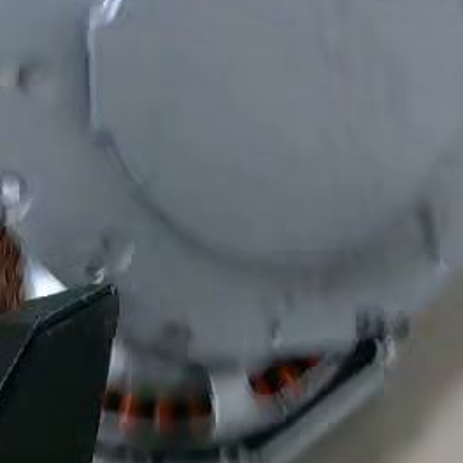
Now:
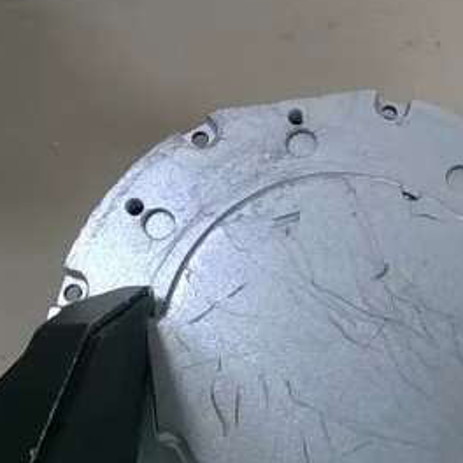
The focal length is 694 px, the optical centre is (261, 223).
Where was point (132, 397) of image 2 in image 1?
on the gripper
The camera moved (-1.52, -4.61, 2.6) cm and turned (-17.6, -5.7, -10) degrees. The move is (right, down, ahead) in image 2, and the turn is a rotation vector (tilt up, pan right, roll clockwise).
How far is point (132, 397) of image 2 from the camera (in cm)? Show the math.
In image 1: it moves with the camera, so can't triangulate
Estimated depth ≈ 9.0 cm
